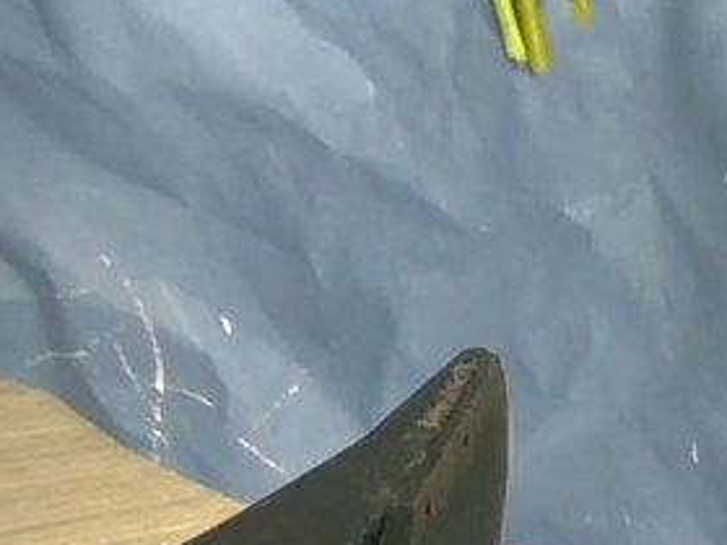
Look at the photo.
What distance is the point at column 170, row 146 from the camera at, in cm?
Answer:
about 29 centimeters
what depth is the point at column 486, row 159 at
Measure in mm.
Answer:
about 311 millimeters
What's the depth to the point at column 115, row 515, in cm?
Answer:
about 30 centimeters
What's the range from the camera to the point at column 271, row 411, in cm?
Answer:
about 30 centimeters
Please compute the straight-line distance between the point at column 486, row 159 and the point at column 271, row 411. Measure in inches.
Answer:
about 3 inches
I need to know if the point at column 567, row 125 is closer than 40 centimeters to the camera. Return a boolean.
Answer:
true
